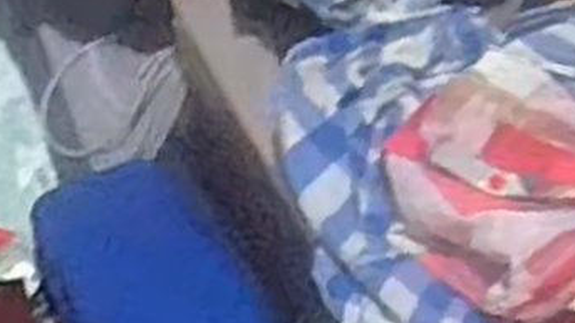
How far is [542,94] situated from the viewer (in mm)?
858

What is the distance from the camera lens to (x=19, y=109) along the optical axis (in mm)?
1256

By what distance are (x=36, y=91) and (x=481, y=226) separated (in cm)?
65.3

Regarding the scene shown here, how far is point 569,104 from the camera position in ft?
2.809

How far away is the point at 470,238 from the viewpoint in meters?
0.782

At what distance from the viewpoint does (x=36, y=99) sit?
1262 mm

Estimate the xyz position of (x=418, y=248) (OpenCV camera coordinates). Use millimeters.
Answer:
(96, 64, 843)

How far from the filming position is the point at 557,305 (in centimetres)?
73.8

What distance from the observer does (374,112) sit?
921mm

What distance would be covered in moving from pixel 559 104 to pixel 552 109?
0.038 ft

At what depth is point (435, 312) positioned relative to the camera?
79.2 cm

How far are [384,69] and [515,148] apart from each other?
147 millimetres

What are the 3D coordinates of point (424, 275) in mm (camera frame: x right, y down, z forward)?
(98, 81, 812)

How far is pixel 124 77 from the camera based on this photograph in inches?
47.75

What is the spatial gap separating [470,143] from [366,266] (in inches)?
4.70

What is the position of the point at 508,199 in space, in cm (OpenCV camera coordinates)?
(15.6, 2.7, 80.0)

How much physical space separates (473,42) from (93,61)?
1.550 ft
